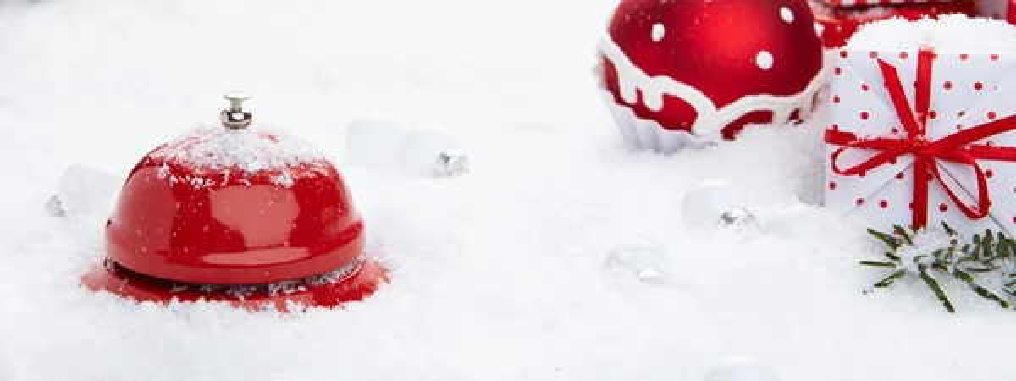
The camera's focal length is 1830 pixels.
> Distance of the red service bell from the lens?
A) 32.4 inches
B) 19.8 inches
B
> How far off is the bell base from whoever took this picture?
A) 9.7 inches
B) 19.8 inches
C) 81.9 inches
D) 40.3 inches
B
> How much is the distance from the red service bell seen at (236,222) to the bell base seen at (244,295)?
0.8 inches
